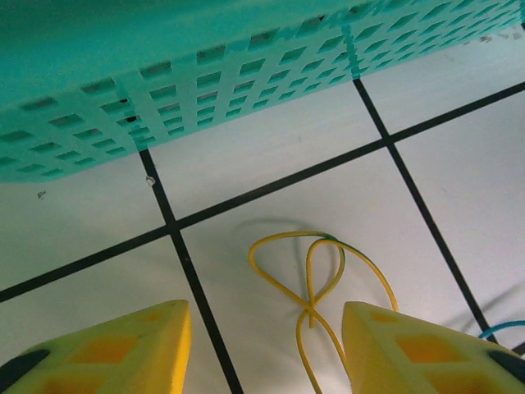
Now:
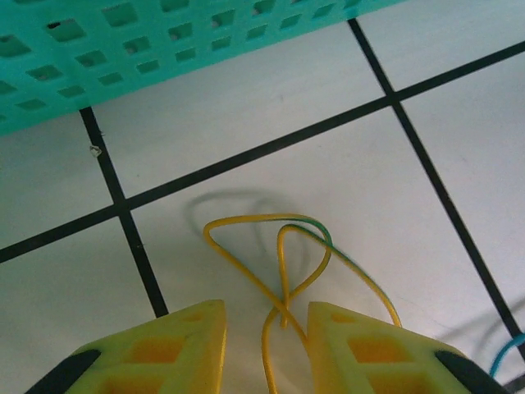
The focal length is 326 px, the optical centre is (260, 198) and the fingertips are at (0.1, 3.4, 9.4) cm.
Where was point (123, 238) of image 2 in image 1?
[174, 252]
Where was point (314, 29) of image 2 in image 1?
[326, 88]
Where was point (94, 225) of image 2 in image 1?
[150, 242]
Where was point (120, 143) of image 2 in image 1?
[171, 174]
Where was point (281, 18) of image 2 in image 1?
[291, 81]
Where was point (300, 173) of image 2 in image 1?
[317, 200]
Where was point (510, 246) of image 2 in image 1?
[480, 259]
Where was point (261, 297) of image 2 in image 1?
[292, 301]
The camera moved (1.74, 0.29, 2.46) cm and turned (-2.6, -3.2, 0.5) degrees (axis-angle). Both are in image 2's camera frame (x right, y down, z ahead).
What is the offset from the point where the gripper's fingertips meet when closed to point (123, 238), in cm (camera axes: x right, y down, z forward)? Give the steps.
Match in image 1: (174, 252)
Lens distortion: small
With the camera's turn undone = (174, 252) rotated by (2.6, 3.2, -0.5) degrees = (194, 237)
Disparity in x = 194 - 123 = 71 px
Pixels from centre = 194 - 260 = -66 px
Depth = (focal length * move right - pixels from centre * move ahead) / disparity = (326 * 1.74 - (-66) * 2.46) / 71 = (567.24 - (-162.36)) / 71 = 729.6 / 71 = 10.3 cm
Right of the camera = (x - centre x) * depth / focal length = (123 - 260) * 10.3 / 326 = -4.3 cm
Down from the camera = (y - centre y) * depth / focal length = (238 - 198) * 10.3 / 326 = 1.3 cm
Offset = (right, down, depth) - fingertips = (-4.3, 1.3, 10.3) - (0.1, 3.4, 9.4) = (-4.4, -2.1, 0.9) cm
Between the fingers? no
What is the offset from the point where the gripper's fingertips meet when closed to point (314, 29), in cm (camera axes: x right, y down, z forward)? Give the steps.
Match in image 1: (326, 88)
Lens distortion: small
With the camera's turn undone = (326, 88) rotated by (2.6, 3.2, -0.5) degrees = (345, 69)
Disparity in y = 69 - 29 = 40 px
Pixels from centre = 69 - 198 = -129 px
Depth = (focal length * move down - pixels from centre * move ahead) / disparity = (326 * 0.29 - (-129) * 2.46) / 40 = (94.54 - (-317.34)) / 40 = 411.88 / 40 = 10.3 cm
Right of the camera = (x - centre x) * depth / focal length = (314 - 260) * 10.3 / 326 = 1.7 cm
Down from the camera = (y - centre y) * depth / focal length = (29 - 198) * 10.3 / 326 = -5.3 cm
Offset = (right, down, depth) - fingertips = (1.7, -5.3, 10.3) - (0.1, 3.4, 9.4) = (1.6, -8.7, 0.9) cm
Between the fingers? no
